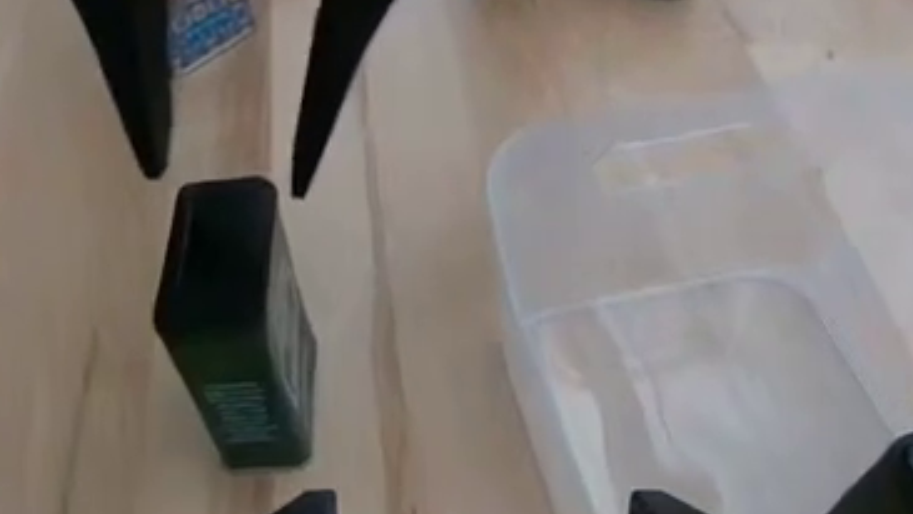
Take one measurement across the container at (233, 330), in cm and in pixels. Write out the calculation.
Real size ≈ 9.6 cm
Edges: (195, 182), (270, 467)
Size in pixels = √((270 - 195)² + (467 - 182)²) = 295 px
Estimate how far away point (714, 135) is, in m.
0.362
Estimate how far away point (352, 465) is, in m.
0.280
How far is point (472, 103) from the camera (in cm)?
38.5
